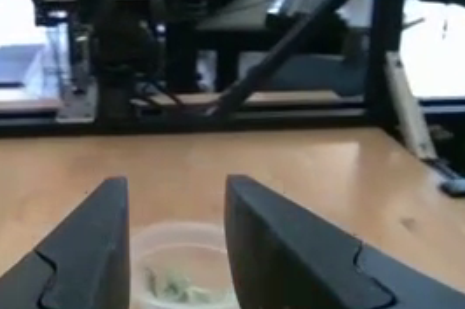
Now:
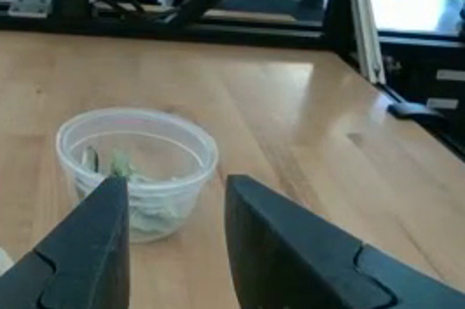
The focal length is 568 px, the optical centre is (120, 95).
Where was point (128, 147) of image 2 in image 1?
[183, 259]
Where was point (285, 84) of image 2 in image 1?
[332, 169]
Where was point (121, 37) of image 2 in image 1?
[166, 133]
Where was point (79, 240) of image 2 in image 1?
on the gripper
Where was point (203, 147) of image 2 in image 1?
hidden
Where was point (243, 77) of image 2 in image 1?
[289, 165]
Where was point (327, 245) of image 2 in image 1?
on the gripper
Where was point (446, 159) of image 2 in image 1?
out of view
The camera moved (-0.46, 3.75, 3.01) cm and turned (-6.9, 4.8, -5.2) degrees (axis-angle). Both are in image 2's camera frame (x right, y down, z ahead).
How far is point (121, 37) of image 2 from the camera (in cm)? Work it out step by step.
Match in image 1: (166, 133)
Lens distortion: small
Without the rotation = (166, 133) rotated by (6.9, -4.8, 5.2) degrees = (118, 66)
Shift in y = 66 - 37 = 29 px
Pixels from centre = 66 - 95 = -29 px
Depth = (focal length * move down - pixels from centre * move ahead) / shift = (568 * 3.75 - (-29) * 3.01) / 29 = (2130 - (-87.29)) / 29 = 2217.29 / 29 = 76.5 cm
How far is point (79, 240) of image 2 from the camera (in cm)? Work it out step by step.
Match in image 1: it moves with the camera, so can't triangulate
Depth: about 7.7 cm
